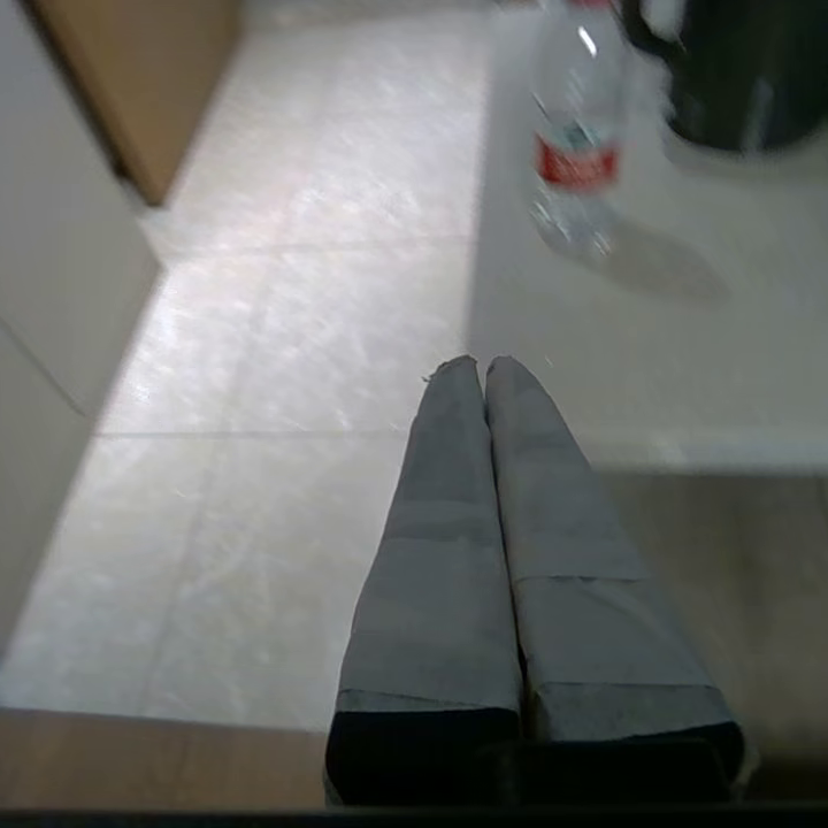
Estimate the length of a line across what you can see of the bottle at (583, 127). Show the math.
Physical span ≈ 5.9 cm
Opposite edges: (536, 124), (621, 130)
Apparent span = √((621 − 536)² + (130 − 124)²) = 85 px
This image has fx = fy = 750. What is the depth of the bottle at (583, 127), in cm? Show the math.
Depth = focal length × physical span / apparent span = 750 × 5.9 / 85 = 52.1 cm
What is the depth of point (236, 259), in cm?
201.1
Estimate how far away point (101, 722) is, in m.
1.308
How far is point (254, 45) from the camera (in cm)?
272.2
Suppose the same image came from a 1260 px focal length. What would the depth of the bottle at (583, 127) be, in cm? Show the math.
Depth = focal length × physical span / apparent span = 1260 × 5.9 / 85 = 87.5 cm
